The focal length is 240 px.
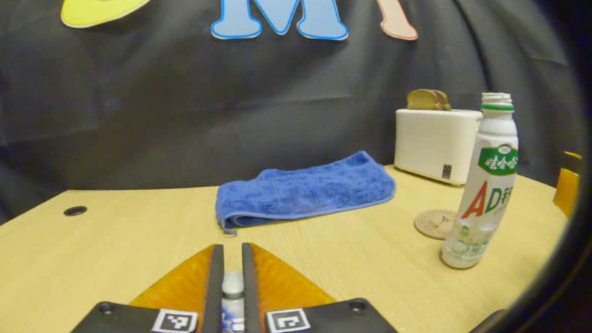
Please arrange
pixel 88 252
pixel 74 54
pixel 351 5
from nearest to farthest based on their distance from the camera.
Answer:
pixel 88 252
pixel 74 54
pixel 351 5

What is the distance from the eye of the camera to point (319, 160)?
0.584m

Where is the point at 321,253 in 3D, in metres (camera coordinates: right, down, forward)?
(0.036, 0.119, 0.272)

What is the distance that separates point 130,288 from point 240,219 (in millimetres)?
194

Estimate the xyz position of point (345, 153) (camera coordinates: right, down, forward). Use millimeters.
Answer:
(128, -35, 600)

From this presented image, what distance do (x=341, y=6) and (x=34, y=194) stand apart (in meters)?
1.067

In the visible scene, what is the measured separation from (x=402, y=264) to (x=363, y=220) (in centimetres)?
12.3

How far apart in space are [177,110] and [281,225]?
1.129 feet

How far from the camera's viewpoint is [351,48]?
1.711 ft

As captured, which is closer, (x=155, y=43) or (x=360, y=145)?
(x=155, y=43)

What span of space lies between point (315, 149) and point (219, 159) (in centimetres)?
22.7

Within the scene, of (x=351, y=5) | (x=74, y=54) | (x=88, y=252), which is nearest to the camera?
(x=88, y=252)

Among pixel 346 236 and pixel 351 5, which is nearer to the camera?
pixel 346 236

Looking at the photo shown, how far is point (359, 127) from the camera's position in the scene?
0.589m

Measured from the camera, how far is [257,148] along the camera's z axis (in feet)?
1.736

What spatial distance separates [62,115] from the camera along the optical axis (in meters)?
0.343

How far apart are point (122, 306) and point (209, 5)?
58.5cm

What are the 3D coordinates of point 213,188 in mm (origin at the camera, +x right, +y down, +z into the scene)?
(-181, 59, 506)

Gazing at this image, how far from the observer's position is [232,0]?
39.8 centimetres

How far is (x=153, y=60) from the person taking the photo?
39.0cm

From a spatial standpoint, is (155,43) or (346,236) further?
(155,43)

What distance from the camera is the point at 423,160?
49.0cm

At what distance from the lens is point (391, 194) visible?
16.39 inches
